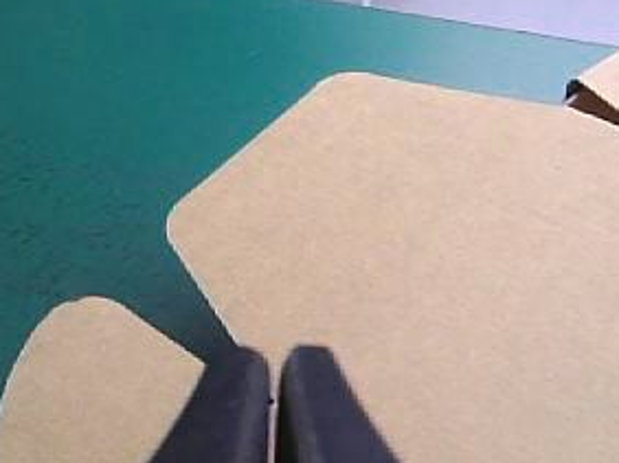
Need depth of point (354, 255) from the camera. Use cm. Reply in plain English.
The depth is 40.9 cm.
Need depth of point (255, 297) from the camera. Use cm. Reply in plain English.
The depth is 39.8 cm.
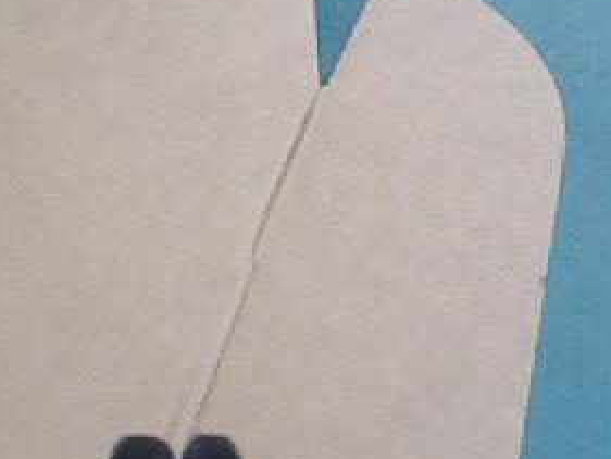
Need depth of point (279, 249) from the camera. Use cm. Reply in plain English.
The depth is 39.1 cm.
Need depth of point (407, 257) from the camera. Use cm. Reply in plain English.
The depth is 39.6 cm.
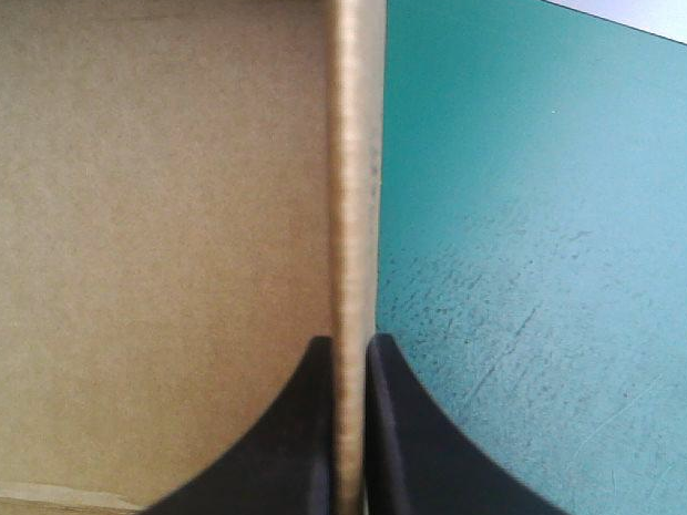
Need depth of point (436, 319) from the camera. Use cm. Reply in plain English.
The depth is 42.7 cm.
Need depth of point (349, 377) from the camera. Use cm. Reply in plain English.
The depth is 9.7 cm.
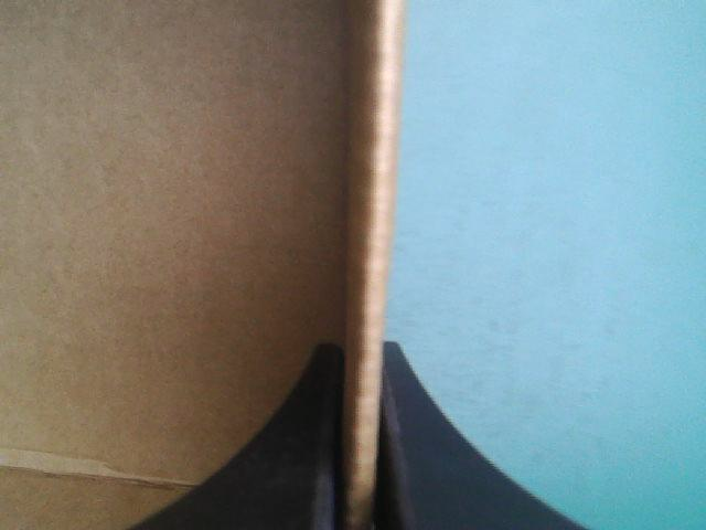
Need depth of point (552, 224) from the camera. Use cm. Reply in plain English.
The depth is 31.4 cm.
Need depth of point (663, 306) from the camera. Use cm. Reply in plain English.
The depth is 32.4 cm.
